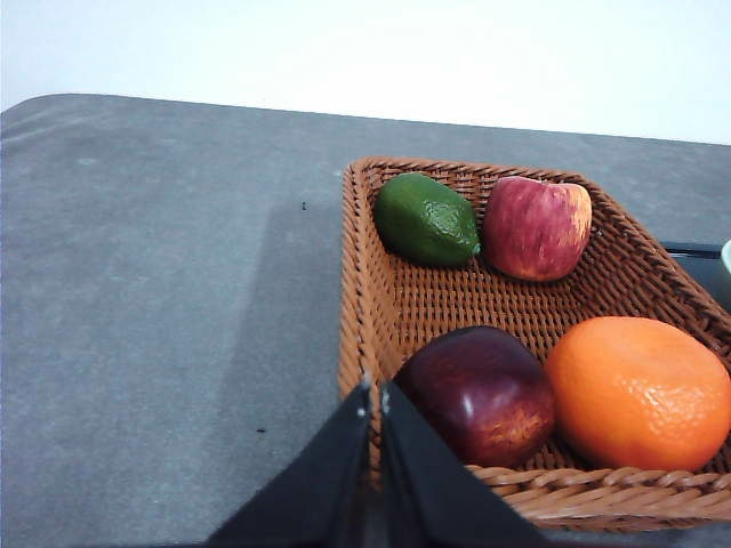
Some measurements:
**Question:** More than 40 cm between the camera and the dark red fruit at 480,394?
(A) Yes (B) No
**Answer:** B

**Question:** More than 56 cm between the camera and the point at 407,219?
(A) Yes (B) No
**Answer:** B

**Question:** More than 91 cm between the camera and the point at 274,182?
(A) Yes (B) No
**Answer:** B

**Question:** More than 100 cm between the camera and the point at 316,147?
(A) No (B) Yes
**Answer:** A

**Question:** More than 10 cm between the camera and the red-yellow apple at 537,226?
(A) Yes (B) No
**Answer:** A

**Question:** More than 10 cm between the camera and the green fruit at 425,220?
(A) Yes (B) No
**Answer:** A

